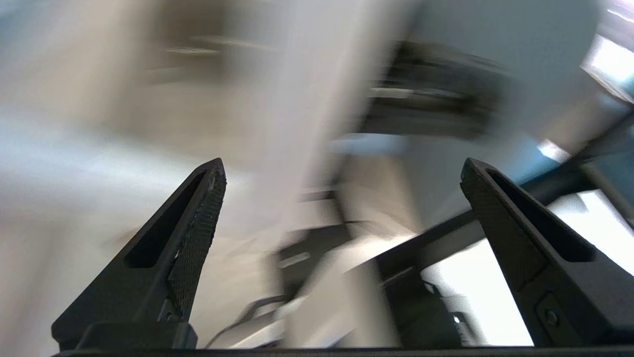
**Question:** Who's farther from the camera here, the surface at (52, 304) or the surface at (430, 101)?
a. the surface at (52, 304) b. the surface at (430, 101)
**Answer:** b

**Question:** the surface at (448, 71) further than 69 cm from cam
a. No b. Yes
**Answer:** a

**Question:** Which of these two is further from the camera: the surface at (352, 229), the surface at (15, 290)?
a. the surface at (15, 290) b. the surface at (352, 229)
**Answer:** b

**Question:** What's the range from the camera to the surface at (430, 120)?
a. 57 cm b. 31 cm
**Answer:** a

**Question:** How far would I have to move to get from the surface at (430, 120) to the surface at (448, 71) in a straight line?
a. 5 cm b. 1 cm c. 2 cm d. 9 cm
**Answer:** d

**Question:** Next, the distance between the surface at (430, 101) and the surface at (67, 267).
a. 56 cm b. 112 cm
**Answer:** a

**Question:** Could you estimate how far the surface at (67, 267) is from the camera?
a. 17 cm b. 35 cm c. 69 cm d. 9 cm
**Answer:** b

